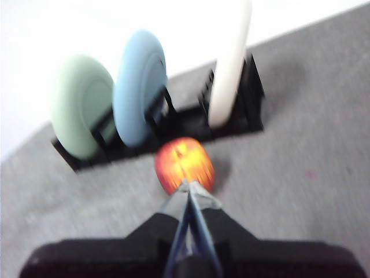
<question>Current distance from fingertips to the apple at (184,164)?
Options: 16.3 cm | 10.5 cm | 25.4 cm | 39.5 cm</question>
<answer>16.3 cm</answer>
